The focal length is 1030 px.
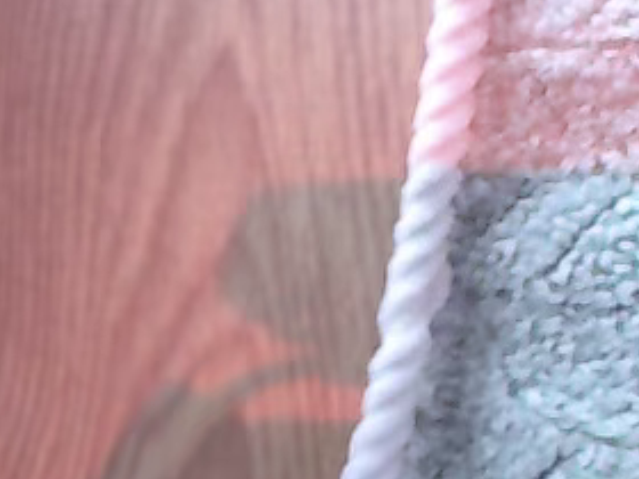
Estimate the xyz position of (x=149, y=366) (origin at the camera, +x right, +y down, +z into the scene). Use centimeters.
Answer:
(-3.4, 2.6, 21.0)

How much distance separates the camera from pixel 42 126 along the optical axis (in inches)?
9.17

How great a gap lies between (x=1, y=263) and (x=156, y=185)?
0.04m

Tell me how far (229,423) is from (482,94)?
0.258 ft

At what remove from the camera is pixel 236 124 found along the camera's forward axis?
212 millimetres

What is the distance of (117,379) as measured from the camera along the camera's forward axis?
21.3cm

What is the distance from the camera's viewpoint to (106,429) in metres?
0.21

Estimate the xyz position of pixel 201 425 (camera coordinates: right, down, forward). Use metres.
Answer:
(-0.023, 0.036, 0.203)

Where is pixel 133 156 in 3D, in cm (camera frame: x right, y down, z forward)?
(-3.8, -1.7, 22.1)

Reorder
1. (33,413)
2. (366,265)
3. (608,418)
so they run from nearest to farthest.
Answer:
(608,418) < (366,265) < (33,413)

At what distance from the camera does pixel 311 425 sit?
7.57 inches

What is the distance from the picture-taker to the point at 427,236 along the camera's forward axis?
178 mm

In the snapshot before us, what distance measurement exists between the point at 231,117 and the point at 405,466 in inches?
3.20

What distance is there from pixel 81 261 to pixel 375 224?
0.219 ft

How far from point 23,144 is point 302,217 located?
7.1 centimetres

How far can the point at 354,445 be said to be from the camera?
17.1cm

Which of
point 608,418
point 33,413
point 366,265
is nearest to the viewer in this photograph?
point 608,418

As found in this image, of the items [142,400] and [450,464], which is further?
[142,400]

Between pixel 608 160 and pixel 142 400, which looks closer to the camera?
pixel 608 160

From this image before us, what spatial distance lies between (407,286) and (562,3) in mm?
58

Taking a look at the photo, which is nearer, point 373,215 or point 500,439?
point 500,439

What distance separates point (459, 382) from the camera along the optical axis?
0.17m

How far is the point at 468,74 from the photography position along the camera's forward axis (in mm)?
189
